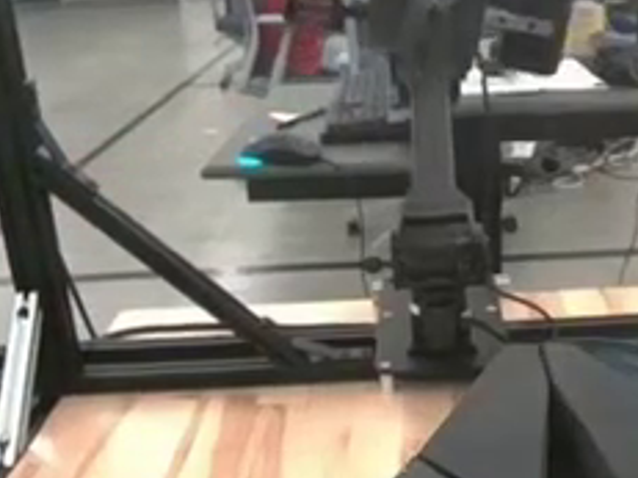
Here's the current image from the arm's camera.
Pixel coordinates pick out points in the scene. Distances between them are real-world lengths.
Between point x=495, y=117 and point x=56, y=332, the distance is 643 millimetres.
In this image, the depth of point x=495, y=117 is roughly 1211 millimetres.
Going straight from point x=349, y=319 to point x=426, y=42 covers 440 millimetres.
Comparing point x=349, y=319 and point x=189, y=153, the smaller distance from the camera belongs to point x=349, y=319.
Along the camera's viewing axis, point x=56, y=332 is 867 millimetres out.
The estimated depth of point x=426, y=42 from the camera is 569 millimetres.
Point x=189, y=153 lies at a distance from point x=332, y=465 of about 3764 millimetres.
